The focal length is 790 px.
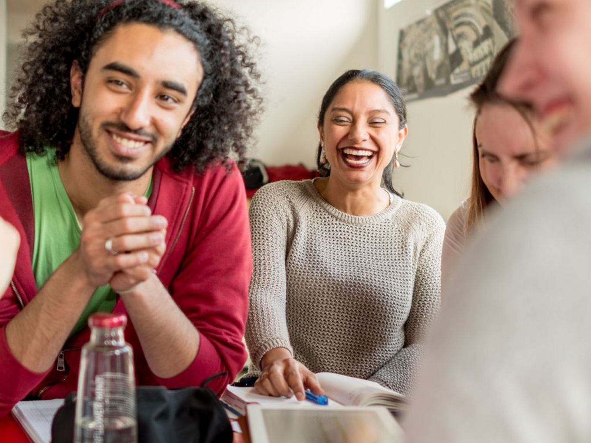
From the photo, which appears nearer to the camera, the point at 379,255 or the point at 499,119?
the point at 499,119

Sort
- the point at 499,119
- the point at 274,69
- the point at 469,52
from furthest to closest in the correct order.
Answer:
the point at 274,69 > the point at 469,52 > the point at 499,119

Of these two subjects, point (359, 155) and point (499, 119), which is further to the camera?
point (359, 155)

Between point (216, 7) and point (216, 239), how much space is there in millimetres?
529

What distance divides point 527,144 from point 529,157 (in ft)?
0.08

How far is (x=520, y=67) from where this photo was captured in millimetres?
458

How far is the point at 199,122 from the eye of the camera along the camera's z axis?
1524mm

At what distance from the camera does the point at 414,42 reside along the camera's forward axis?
141 inches

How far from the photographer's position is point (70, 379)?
1.22 m

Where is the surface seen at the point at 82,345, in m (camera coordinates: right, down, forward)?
(-0.33, 0.19, 1.20)

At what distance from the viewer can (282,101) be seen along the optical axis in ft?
12.9

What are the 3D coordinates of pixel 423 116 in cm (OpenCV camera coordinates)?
(52, -43, 332)

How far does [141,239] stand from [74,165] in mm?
359

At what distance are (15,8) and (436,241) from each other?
8.42ft

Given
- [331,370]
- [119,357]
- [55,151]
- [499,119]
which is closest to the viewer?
[119,357]

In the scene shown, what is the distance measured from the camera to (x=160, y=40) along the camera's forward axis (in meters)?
1.32

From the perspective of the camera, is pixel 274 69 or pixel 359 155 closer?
pixel 359 155

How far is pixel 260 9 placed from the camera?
153 inches

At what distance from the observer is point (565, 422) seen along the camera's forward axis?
0.37 metres

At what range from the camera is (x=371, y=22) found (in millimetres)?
4048

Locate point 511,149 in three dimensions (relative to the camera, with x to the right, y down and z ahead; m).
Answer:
(0.29, -0.10, 1.10)

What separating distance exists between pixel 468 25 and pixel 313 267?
60.9 inches

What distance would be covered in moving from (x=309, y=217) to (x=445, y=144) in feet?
4.60
